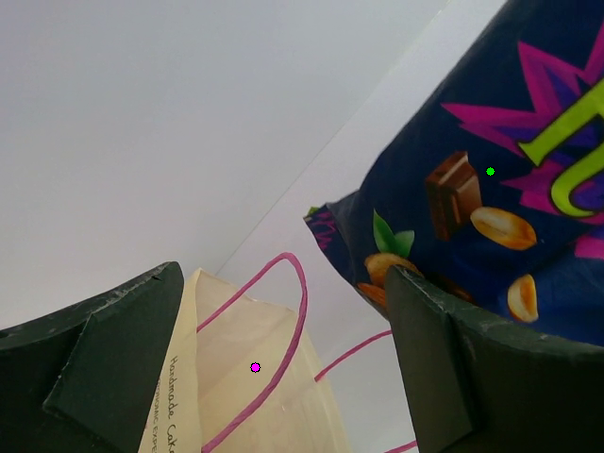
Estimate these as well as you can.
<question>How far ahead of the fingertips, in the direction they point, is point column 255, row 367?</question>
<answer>34 millimetres</answer>
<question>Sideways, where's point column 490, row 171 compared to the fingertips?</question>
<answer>62 millimetres right</answer>
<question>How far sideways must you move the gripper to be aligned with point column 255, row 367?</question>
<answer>31 millimetres left</answer>
